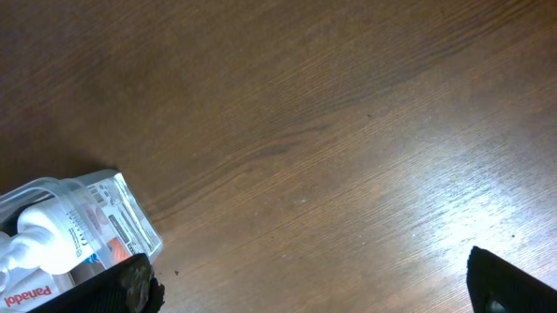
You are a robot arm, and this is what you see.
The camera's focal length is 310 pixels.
gripper has to go right for the white bottle at (49,245)? Reply YES or NO.
NO

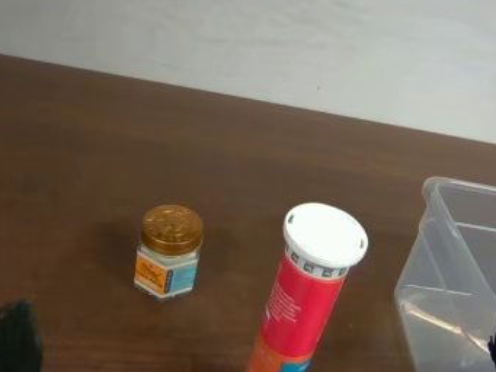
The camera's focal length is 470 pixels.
gripper has to go right for the small gold-lidded jar? Reply YES or NO.
NO

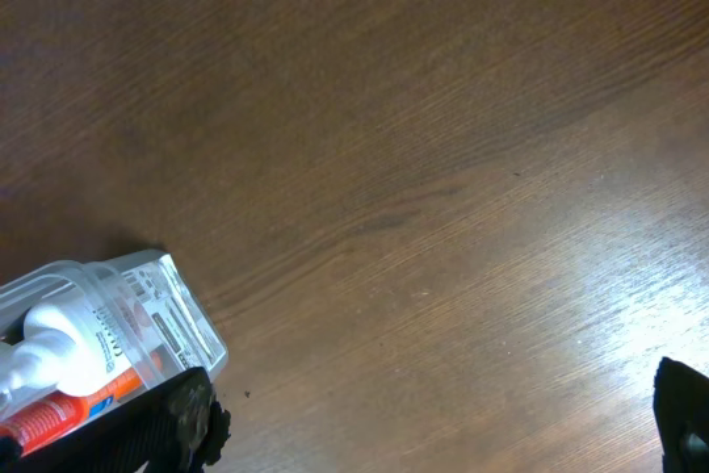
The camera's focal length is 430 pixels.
gripper has to go right for the white bottle? Reply YES or NO.
NO

